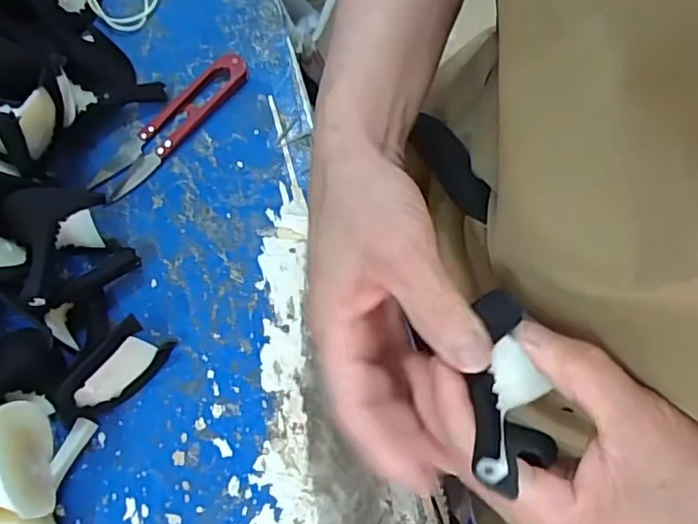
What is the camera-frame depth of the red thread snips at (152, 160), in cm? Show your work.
Opposite edges: (106, 195), (244, 61)
Real size across the line of sight ≈ 11.5 cm
Apparent size = √((244 − 106)² + (195 − 61)²) = 192 px
Focal length ≈ 570 px
Distance from the camera = focal length × real size / apparent size = 570 × 11.5 / 192 = 34.1 cm
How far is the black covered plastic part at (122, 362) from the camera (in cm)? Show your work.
Opposite edges: (57, 413), (175, 340)
Real size across the line of sight ≈ 7.0 cm
Apparent size = √((175 − 57)² + (413 − 340)²) = 139 px
Distance from the camera = focal length × real size / apparent size = 570 × 7.0 / 139 = 28.7 cm
